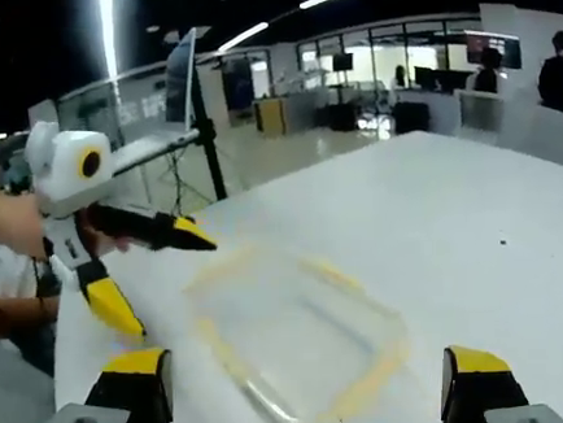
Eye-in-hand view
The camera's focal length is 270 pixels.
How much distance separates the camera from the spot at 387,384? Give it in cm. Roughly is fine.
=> 18
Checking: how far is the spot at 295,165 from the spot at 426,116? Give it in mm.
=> 2180
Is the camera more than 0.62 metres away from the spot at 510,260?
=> nope
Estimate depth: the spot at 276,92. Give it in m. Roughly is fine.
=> 5.07
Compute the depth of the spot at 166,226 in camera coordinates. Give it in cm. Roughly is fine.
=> 26
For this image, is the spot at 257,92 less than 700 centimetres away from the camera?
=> yep
